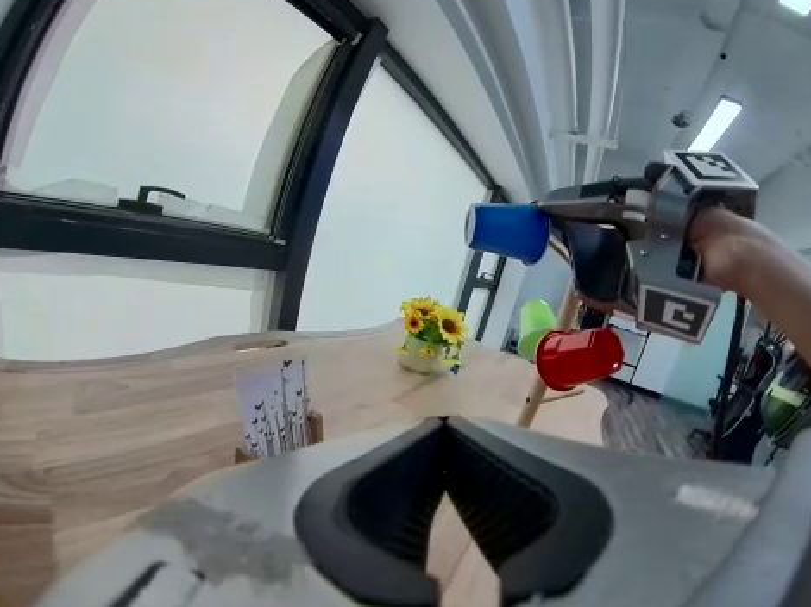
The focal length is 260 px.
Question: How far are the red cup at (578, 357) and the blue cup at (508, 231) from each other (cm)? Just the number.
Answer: 14.9

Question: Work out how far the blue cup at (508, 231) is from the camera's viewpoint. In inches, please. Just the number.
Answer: 10.3

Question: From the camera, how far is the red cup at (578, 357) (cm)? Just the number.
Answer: 24.3

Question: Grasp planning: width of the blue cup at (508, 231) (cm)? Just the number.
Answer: 5.3

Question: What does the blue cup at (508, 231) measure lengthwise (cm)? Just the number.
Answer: 8.9

